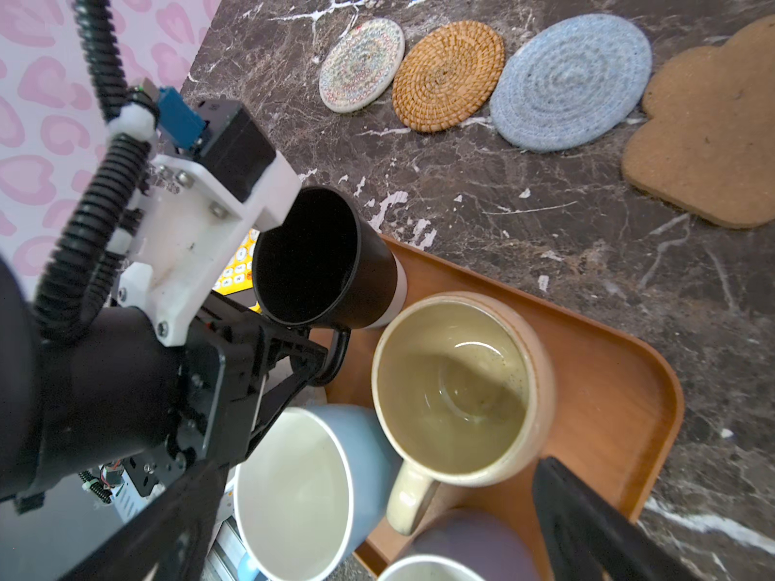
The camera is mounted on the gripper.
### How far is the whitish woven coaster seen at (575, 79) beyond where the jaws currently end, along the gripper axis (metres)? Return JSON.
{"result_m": 0.228}

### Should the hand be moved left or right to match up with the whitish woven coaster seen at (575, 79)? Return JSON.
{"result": "right"}

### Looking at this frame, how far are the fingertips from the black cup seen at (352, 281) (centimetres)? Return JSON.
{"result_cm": 11.6}

